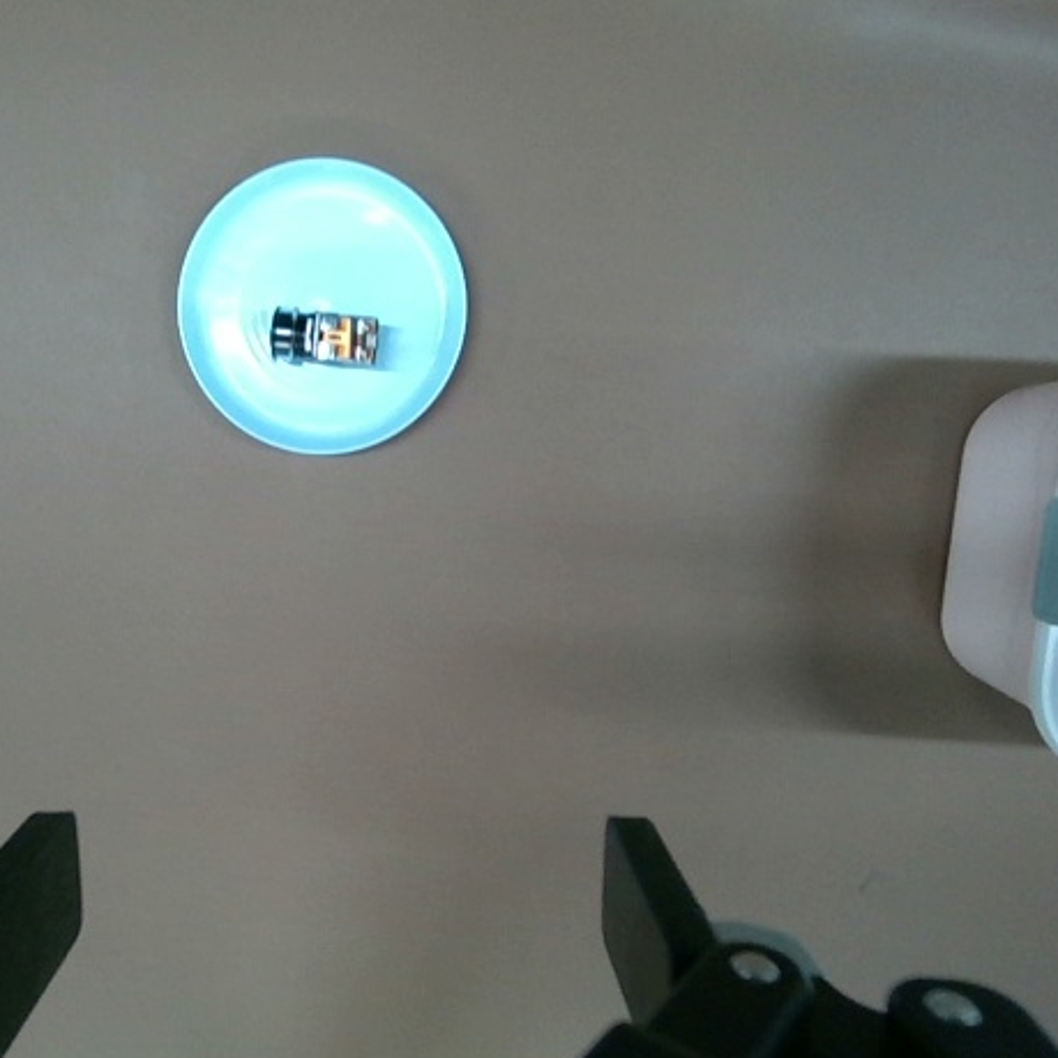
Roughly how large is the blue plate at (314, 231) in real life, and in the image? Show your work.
True size ≈ 18.5 cm
Edges: (322, 160), (322, 452)
Size in the image = 452 − 160 = 292 px
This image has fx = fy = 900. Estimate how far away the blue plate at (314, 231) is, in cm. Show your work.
Distance = focal length × true size / size in the image = 900 × 18.5 / 292 = 57.0 cm
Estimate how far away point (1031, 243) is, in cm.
57.0
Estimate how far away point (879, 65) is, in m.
0.561
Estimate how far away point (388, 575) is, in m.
0.609
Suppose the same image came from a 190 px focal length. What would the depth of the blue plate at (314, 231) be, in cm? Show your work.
Distance = focal length × true size / size in the image = 190 × 18.5 / 292 = 12.0 cm
